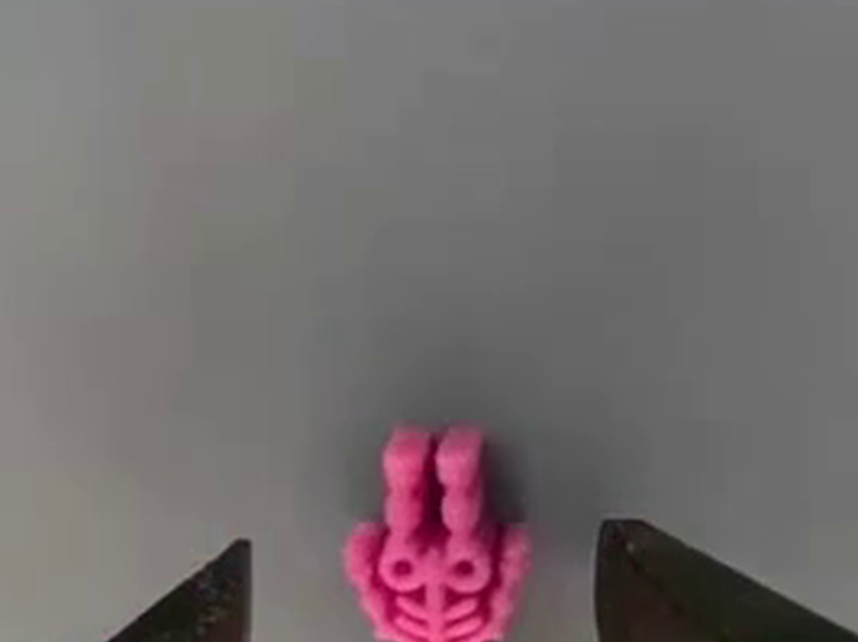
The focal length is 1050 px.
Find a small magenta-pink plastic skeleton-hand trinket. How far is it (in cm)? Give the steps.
Pixel: (430, 621)
Endpoints: (346, 569), (516, 606)
Apparent size = sqrt((516 - 346)^2 + (606 - 569)^2) = 174 px
Real size: about 2.0 cm
Depth = focal length * real size / apparent size = 1050 * 2.0 / 174 = 12.1 cm
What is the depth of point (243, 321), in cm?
12.2
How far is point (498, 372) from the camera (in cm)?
11.8
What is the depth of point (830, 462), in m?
0.113
